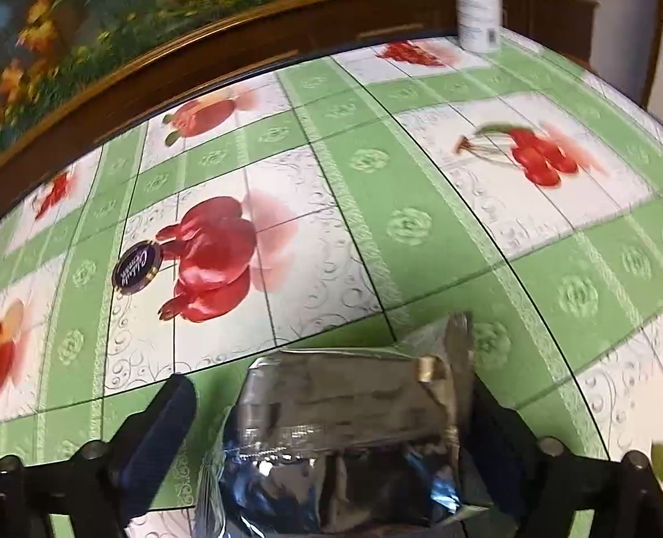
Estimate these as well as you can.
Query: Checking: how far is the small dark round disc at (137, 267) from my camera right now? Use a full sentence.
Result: In this image, the depth of the small dark round disc at (137, 267) is roughly 18.6 centimeters.
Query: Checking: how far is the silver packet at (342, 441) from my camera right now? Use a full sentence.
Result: In this image, the depth of the silver packet at (342, 441) is roughly 8.4 centimeters.
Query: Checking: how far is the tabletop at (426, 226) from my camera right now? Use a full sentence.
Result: In this image, the depth of the tabletop at (426, 226) is roughly 16.2 centimeters.
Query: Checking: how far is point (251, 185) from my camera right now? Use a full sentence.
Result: In this image, the depth of point (251, 185) is roughly 20.7 centimeters.
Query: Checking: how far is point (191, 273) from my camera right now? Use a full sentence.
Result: In this image, the depth of point (191, 273) is roughly 17.3 centimeters.
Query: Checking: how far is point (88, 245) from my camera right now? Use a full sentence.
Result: In this image, the depth of point (88, 245) is roughly 21.2 centimeters.
